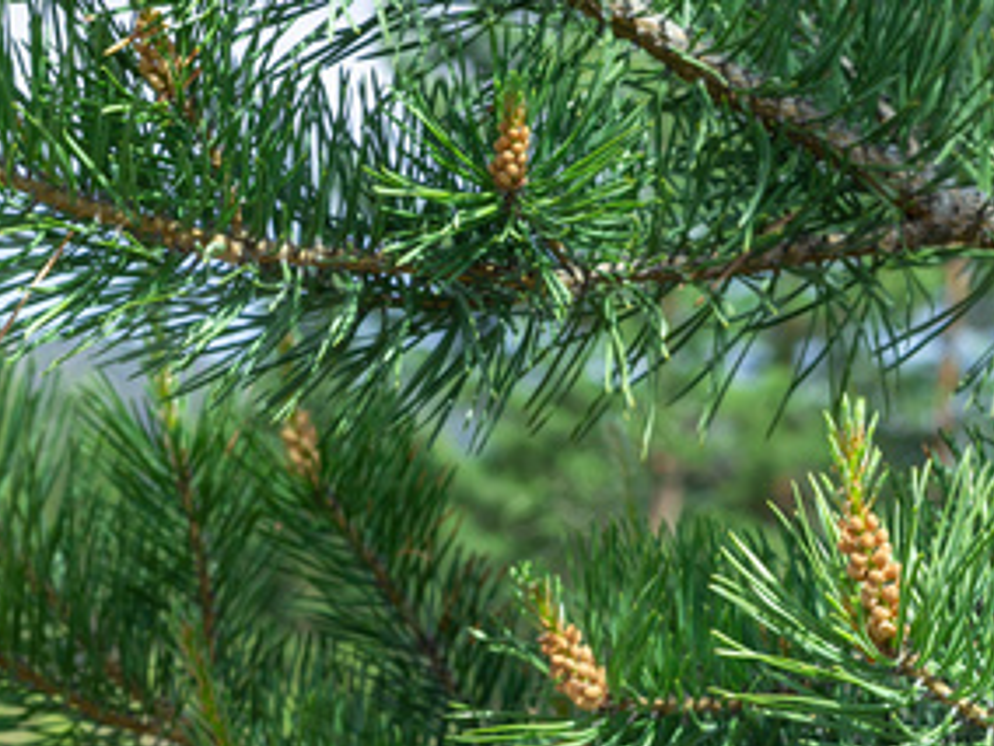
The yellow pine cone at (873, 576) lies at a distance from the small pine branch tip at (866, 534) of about 1.0 cm.
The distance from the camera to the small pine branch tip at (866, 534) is 48.0 cm.
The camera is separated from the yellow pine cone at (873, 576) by 48.4 cm.
